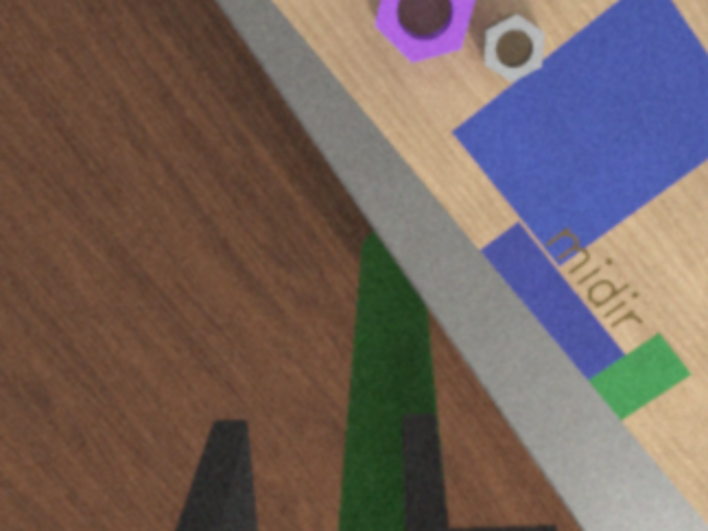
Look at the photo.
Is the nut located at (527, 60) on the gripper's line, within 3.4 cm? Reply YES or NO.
NO.
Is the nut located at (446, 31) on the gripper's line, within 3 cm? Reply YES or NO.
NO.
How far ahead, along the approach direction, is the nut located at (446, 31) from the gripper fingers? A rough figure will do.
About 29 cm.
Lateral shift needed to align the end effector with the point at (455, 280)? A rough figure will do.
4 cm right.
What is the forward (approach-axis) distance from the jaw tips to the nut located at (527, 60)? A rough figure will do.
About 30 cm.
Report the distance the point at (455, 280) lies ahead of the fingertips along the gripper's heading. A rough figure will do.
About 31 cm.
